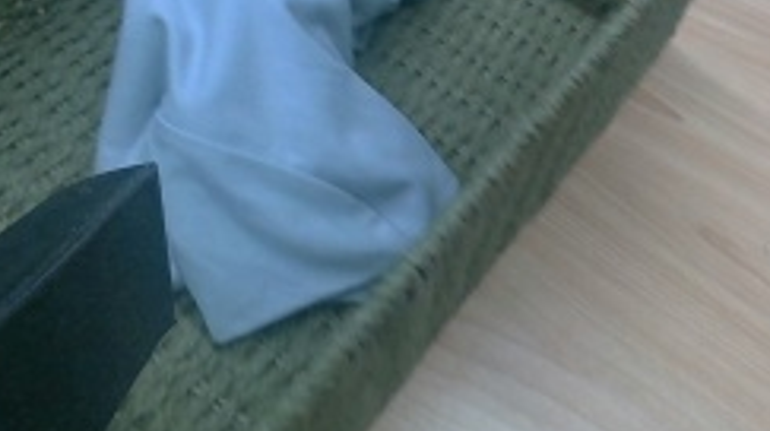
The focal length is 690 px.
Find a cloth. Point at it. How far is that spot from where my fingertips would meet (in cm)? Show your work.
Where the fingertips would meet: pixel (481, 182), depth ≈ 11.2 cm
Cloth: pixel (264, 109), depth ≈ 24.3 cm
Forward = object depth - fingertip depth = 24.3 - 11.2 = 13.1 cm
Right of the fingertips ≈ -6.6 cm
Down from the fingertips ≈ -1.8 cm
Straight-line distance = sqrt(forward^2 + right^2 + down^2) = sqrt(13.1^2 + (-6.6)^2 + (-1.8)^2) = 14.8 cm
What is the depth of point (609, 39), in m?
0.206
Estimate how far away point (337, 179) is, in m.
0.253
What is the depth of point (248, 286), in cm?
24.9
